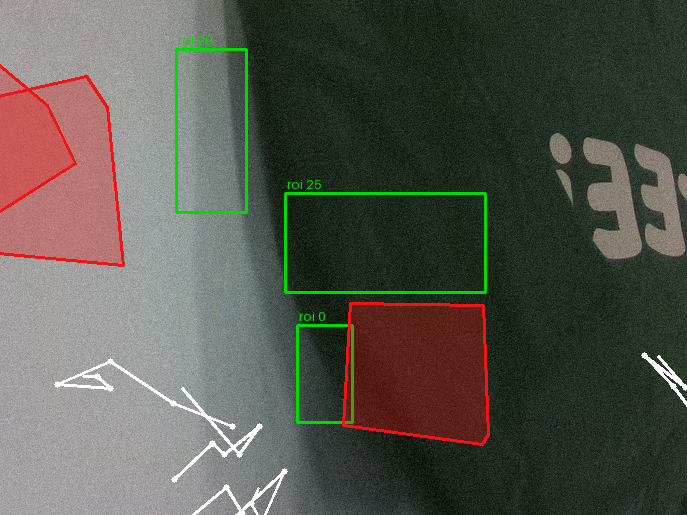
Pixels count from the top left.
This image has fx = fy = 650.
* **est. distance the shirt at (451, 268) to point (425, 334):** 1.1 in.
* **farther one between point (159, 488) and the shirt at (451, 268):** The shirt at (451, 268).
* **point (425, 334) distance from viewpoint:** 8.2 in.
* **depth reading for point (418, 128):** 9.0 in.
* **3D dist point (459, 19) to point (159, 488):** 7.9 in.
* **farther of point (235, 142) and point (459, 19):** Point (459, 19).
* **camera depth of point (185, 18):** 7.5 in.
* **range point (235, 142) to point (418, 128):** 2.8 in.
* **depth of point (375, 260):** 7.9 in.
